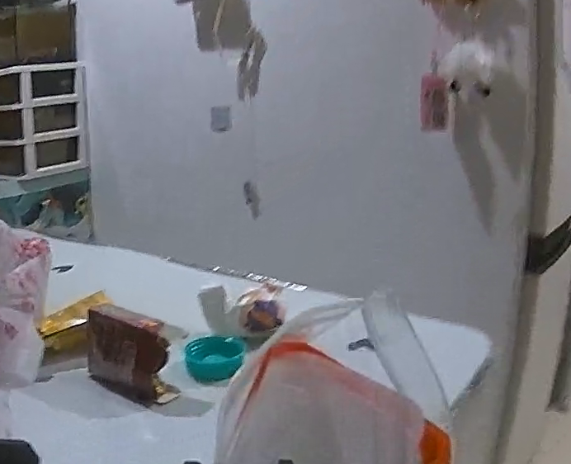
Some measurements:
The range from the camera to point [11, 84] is 1.43 m.
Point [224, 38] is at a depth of 1.29 m.
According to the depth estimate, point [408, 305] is 1.18 m from the camera.
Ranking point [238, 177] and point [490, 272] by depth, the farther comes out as point [238, 177].
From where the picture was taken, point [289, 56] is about 1.21 m away.
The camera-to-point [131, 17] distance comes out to 1.43 m.
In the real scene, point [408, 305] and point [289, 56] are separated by 0.55 m, point to point.
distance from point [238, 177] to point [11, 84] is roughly 0.64 m
